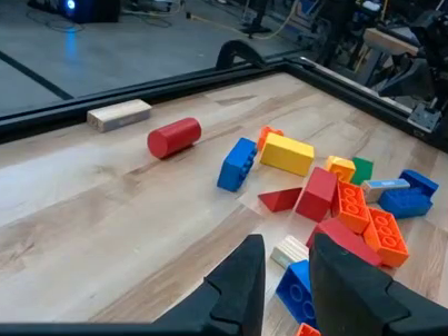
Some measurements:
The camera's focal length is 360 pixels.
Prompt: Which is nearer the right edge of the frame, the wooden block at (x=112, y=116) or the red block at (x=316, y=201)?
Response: The red block

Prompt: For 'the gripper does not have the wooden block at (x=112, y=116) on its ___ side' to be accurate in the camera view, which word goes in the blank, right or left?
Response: Right

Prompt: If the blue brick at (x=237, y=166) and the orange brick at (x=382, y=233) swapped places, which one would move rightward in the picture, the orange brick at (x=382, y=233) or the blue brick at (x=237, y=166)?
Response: The blue brick

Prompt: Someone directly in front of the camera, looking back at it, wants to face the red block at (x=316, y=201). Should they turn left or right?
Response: Left

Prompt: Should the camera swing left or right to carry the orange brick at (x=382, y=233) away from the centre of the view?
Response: Left

